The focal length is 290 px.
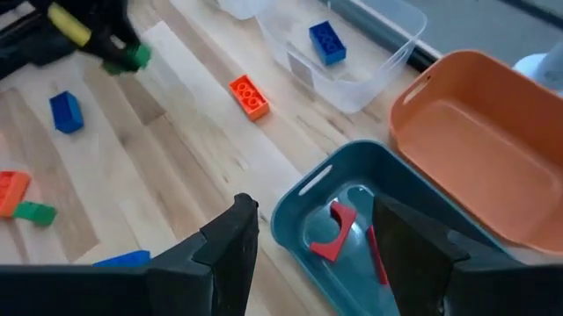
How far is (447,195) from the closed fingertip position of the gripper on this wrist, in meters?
0.235

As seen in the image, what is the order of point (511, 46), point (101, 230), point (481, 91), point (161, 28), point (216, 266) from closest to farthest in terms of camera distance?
point (216, 266) < point (481, 91) < point (101, 230) < point (511, 46) < point (161, 28)

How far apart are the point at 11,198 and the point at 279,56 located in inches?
17.02

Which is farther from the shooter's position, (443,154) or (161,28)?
(161,28)

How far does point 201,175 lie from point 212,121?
0.084m

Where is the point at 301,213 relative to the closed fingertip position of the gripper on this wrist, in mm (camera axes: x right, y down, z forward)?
(6, 42, 222)

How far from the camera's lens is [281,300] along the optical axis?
0.320m

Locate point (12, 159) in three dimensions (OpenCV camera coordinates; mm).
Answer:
(-433, -3, 449)

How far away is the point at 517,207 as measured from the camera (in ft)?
1.045

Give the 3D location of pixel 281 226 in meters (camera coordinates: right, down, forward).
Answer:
(-0.006, 0.066, 0.289)

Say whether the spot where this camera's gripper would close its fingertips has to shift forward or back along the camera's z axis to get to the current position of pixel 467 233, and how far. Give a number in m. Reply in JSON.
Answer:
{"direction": "forward", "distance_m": 0.155}

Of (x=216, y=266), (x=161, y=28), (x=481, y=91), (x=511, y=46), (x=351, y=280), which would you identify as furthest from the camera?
(x=161, y=28)

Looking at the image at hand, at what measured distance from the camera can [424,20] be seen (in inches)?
13.34

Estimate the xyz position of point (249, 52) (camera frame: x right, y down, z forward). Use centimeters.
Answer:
(-6.1, -17.8, 46.7)

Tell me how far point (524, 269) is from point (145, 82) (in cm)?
52.9

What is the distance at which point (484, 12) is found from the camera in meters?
0.464

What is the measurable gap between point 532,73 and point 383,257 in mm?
436

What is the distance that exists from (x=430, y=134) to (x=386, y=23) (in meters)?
0.177

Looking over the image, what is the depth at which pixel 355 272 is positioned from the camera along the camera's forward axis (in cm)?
31.8

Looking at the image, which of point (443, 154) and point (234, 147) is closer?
point (443, 154)

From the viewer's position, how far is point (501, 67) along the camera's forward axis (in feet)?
0.998

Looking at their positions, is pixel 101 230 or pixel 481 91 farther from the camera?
pixel 101 230

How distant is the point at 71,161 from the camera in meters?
0.432

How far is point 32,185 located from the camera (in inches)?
16.74

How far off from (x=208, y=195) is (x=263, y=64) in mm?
221

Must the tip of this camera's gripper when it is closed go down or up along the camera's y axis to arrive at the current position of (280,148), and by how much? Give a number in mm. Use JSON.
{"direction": "up", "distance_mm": 35}

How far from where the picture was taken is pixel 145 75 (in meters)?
0.480
